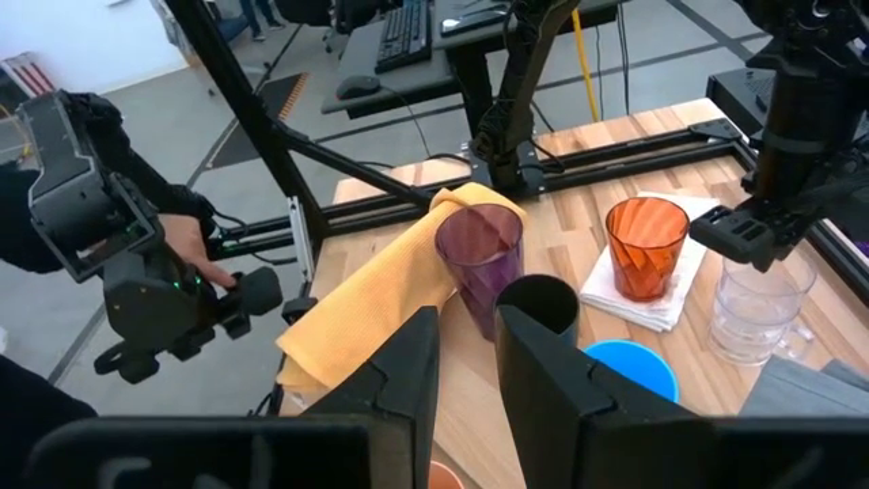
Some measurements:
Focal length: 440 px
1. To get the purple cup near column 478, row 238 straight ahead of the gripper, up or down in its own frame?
down
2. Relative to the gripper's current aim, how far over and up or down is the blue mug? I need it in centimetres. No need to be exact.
right: 18, down: 18
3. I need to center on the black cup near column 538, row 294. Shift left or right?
right
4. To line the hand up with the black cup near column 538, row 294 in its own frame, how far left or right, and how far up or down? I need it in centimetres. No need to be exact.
right: 10, down: 14
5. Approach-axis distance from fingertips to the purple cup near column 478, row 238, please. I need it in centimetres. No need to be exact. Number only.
40
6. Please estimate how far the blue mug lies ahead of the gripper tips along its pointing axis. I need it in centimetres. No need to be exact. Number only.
24
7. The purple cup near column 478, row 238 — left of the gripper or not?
no
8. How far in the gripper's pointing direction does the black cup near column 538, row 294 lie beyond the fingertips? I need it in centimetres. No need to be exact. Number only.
29
